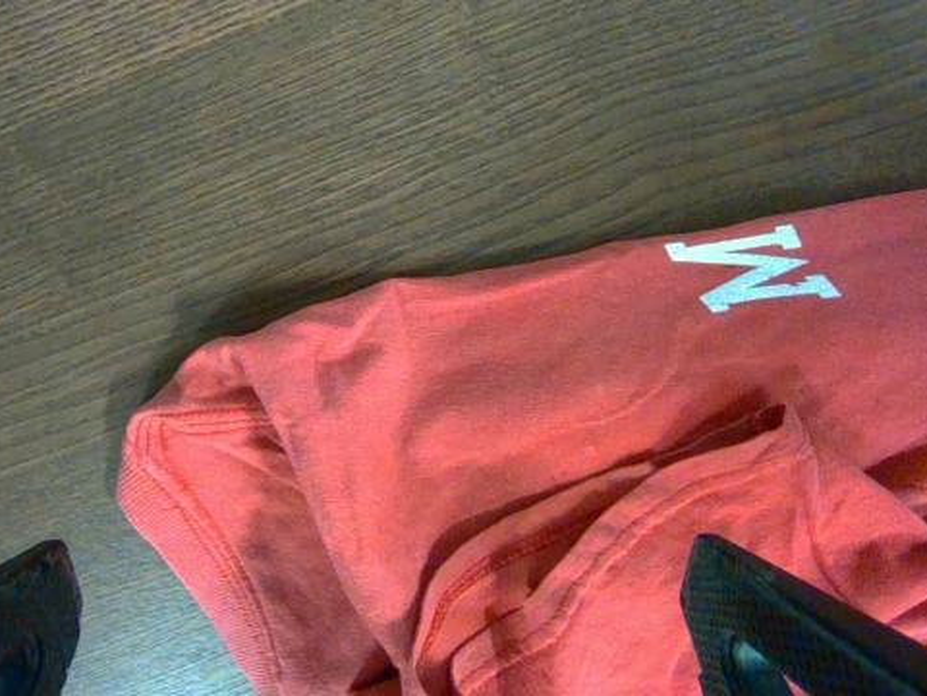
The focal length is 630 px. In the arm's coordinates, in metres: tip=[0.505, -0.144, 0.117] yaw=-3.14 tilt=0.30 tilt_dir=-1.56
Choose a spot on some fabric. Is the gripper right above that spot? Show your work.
Fabric: at (433, 466)
Spot straight below the gripper: (383, 408)
Offset right in the picture ~ 0.017 m
Offset up in the picture ~ -0.021 m
Picture right, in the arm's axes = (cos(yaw), sin(yaw)) = (cos(-3.14), sin(-3.14)) = (-1.000, -0.002)
Picture up, in the arm's axes = (-sin(yaw), cos(yaw)) = (0.002, -1.000)
Move = offset right * picture right + offset up * picture up = 0.017 * (-1.000, -0.002) + (-0.021) * (0.002, -1.000) = (-0.017, 0.021) m
New position = tip + move = (0.505, -0.144) + (-0.017, 0.021) = (0.488, -0.123) m
Distance to move = sqrt((-0.017)**2 + 0.021**2) = 0.027 m
Lined up (within 0.02 m)? 0.027 >= 0.02, so no
